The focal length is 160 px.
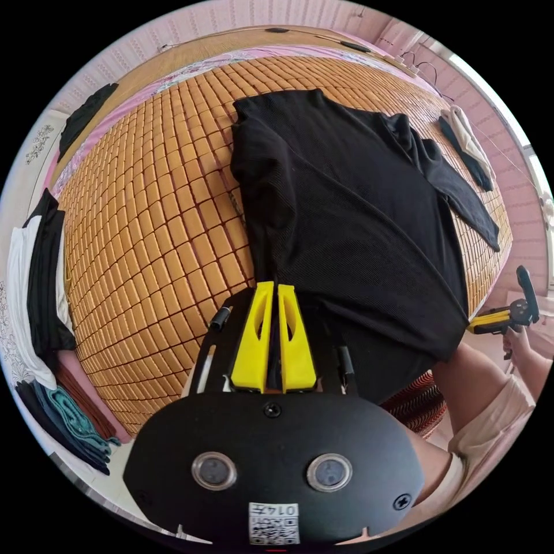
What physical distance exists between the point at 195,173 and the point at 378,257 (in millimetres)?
306

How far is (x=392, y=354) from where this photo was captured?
23.0cm

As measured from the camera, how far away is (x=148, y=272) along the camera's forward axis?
0.669ft

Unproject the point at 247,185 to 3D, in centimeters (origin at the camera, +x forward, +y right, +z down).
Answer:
(19.0, -4.2, -12.7)

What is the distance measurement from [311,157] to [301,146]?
0.085 ft

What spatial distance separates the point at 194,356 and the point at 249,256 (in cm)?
17.4

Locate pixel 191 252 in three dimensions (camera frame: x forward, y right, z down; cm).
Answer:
(20.7, -12.4, -4.2)

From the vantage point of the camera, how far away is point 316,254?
207 mm

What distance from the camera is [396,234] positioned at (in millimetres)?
215

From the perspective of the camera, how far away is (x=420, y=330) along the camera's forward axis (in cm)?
22.4

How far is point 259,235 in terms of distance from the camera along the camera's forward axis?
202 mm

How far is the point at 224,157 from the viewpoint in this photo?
19.9 centimetres

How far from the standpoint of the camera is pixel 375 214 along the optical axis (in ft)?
0.694

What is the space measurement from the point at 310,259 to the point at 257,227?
0.081 metres

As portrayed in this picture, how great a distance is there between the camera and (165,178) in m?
0.195

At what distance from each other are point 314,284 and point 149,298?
0.251 m

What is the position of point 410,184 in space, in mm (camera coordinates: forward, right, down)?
(218, 253, -189)

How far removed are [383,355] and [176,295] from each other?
0.345m
